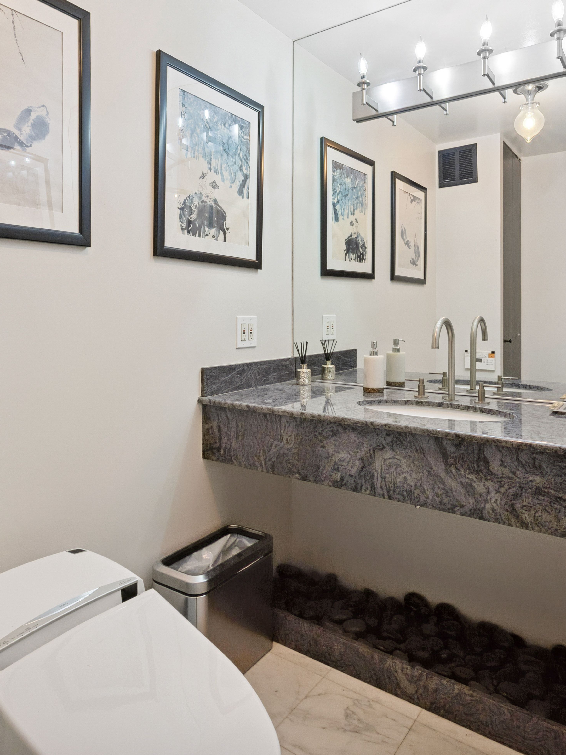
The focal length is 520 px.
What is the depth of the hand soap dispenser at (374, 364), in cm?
195.5
